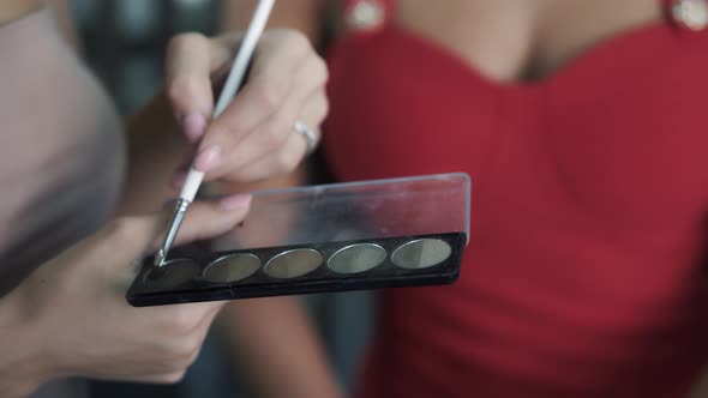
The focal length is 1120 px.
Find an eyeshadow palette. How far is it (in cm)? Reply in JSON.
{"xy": [324, 243], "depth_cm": 47.3}
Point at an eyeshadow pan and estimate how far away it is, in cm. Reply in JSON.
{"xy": [421, 253], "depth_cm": 45.0}
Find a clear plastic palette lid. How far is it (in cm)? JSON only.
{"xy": [354, 211], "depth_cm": 51.4}
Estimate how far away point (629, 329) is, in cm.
72.6
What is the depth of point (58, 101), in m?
0.60
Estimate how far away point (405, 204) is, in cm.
51.2
